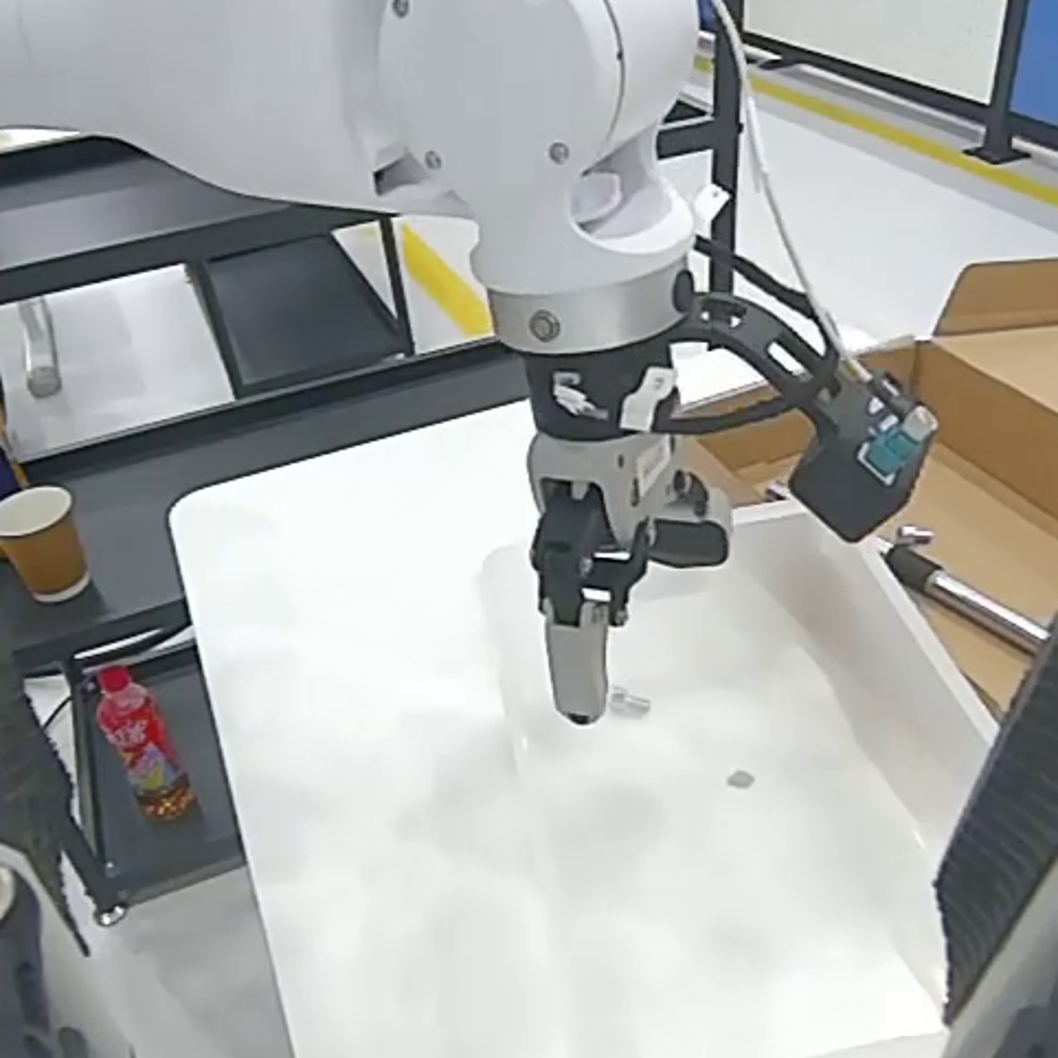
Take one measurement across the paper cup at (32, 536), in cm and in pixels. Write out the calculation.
Physical size ≈ 11.9 cm
Edge pixels: (22, 490), (47, 601)
Apparent size = √((47 − 22)² + (601 − 490)²) = 114 px
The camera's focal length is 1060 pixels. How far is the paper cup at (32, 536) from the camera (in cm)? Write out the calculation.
Distance from the camera = focal length × physical size / apparent size = 1060 × 11.9 / 114 = 110.6 cm
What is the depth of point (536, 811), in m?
0.500
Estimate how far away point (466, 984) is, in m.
0.434
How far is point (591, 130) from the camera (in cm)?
32.2
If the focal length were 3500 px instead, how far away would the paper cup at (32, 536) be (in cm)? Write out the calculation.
Distance from the camera = focal length × physical size / apparent size = 3500 × 11.9 / 114 = 365.4 cm
